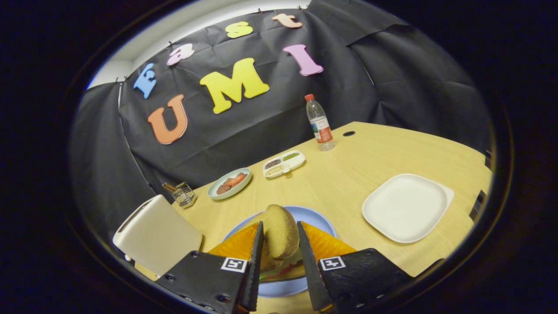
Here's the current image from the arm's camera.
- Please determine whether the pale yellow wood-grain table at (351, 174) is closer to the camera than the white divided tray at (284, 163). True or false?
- True
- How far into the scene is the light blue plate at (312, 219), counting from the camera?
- ~8.3 inches
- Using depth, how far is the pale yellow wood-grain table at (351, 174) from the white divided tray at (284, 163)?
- ~10.3 inches
